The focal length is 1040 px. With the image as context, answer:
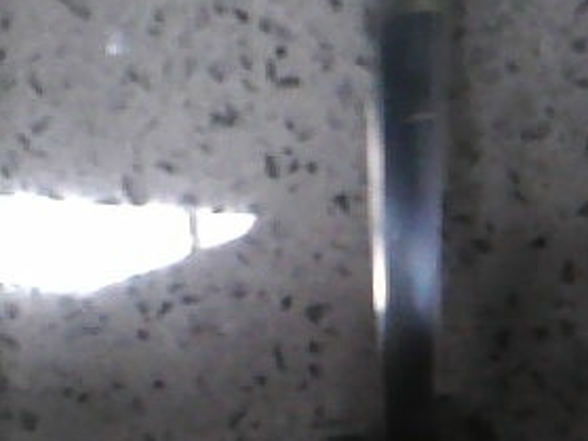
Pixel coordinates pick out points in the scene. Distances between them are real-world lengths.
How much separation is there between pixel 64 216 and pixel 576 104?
59 millimetres

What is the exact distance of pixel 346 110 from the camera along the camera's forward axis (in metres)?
0.115

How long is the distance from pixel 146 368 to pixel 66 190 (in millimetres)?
22

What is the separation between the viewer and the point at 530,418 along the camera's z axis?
4.77 inches

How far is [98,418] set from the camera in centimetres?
12.5

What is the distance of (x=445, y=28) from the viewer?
11.2cm

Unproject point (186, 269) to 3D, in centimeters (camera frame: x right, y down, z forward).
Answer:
(-1.2, 0.6, 12.0)

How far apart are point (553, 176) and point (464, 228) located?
12 mm

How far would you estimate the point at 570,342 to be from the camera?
0.119 meters

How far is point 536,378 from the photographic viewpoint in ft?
0.394

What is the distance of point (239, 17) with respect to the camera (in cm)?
11.4

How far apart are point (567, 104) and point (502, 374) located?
1.27 inches

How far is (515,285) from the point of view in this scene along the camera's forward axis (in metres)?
0.118

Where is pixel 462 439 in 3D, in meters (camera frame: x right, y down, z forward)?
(0.018, 0.023, 0.110)

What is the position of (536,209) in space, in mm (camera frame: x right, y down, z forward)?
(28, -1, 116)

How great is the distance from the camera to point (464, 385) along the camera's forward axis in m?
0.121

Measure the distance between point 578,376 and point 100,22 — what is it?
67mm
